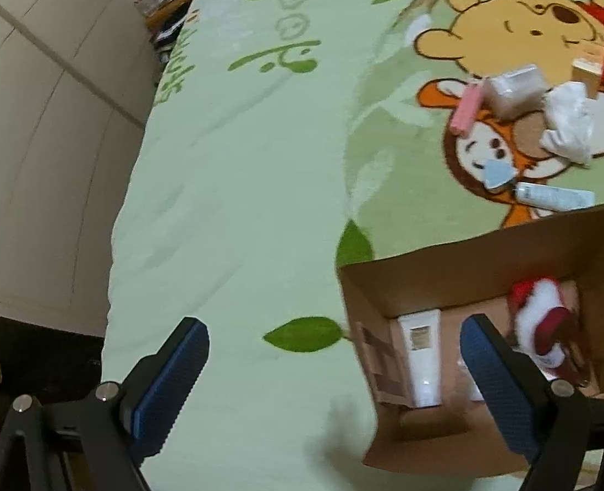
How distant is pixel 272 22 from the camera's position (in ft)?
1.949

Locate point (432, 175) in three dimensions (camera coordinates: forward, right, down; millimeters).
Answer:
(380, 156, -84)

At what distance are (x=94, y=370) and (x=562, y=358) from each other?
141.9 cm

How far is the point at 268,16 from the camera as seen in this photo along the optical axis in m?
0.608

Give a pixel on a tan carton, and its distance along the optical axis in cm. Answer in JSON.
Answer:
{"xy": [589, 71], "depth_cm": 26.9}

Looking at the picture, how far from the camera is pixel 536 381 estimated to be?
6.9 centimetres

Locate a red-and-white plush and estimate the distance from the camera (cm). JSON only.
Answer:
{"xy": [543, 319], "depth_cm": 21.7}

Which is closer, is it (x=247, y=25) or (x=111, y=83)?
(x=247, y=25)

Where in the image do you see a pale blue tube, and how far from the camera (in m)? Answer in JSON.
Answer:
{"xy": [556, 196], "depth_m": 0.298}

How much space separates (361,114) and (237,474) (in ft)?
1.688

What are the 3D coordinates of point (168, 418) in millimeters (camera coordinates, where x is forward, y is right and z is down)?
(83, -39, 50)

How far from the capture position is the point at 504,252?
0.215m

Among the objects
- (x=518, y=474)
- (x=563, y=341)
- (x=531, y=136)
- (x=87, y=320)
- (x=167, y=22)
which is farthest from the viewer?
(x=167, y=22)

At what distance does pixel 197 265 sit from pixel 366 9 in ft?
1.743

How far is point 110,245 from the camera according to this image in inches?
44.10

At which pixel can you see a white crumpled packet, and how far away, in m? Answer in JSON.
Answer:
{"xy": [570, 121], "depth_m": 0.272}

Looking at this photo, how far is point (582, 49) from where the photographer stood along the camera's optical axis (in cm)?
28.2

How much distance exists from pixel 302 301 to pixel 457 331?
0.180 meters

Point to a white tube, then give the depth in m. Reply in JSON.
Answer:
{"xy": [422, 360], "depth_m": 0.308}

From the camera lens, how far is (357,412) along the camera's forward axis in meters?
0.337

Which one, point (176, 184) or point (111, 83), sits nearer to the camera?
point (176, 184)

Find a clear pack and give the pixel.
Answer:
(515, 91)

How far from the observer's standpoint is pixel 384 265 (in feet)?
0.750
